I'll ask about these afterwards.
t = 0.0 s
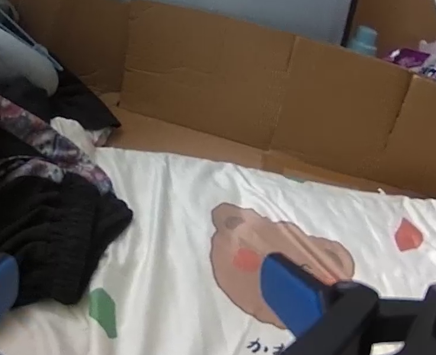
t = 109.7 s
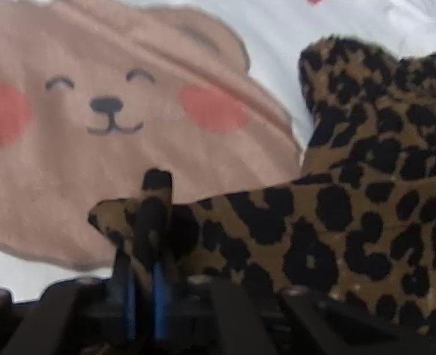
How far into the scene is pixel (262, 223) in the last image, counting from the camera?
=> Around 15.8 cm
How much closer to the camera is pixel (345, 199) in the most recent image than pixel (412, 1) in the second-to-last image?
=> 72.1 cm
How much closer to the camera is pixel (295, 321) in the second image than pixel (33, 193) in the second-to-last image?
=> 37.0 cm
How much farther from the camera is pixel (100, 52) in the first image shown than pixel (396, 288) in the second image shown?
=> 60.7 cm
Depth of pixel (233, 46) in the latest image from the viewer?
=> Around 26.6 cm
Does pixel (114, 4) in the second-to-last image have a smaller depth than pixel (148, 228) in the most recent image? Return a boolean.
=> False
